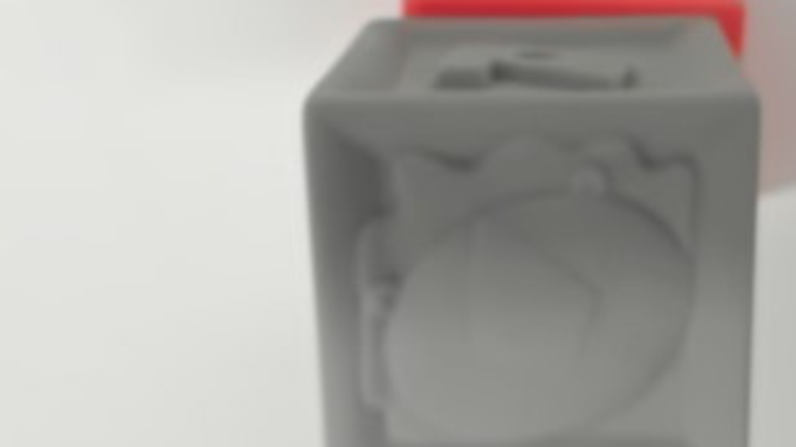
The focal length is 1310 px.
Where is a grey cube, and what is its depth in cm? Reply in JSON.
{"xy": [533, 182], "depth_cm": 16.1}
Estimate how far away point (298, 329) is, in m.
0.280
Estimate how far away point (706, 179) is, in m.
0.161
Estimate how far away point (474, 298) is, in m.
0.163
